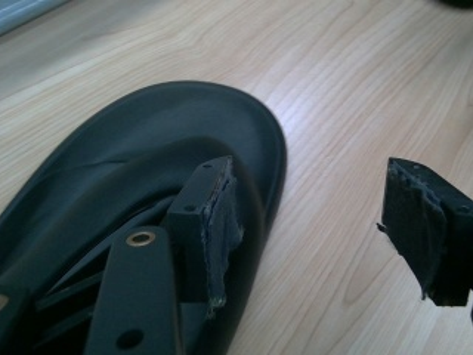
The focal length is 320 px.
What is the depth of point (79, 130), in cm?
17.4
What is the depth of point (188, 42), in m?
0.220
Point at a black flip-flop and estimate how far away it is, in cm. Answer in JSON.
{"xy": [185, 127], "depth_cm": 18.5}
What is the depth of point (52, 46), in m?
0.197
